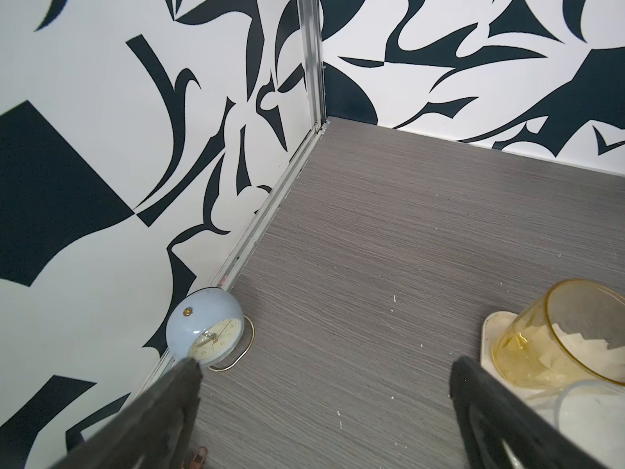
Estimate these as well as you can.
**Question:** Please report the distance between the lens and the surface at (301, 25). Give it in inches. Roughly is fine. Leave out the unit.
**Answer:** 20

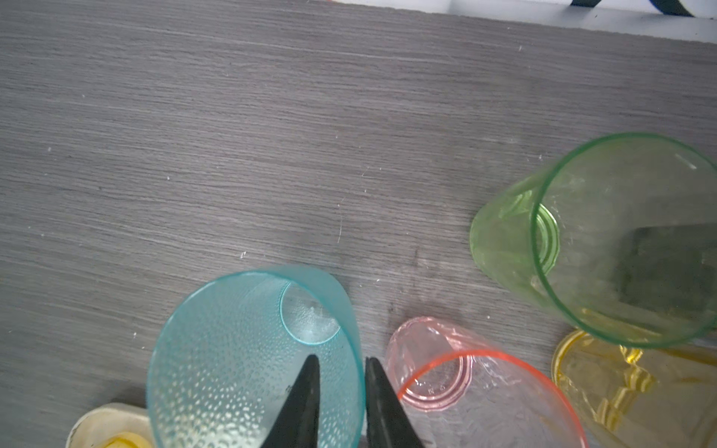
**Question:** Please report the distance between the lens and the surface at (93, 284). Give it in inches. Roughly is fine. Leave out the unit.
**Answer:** 8

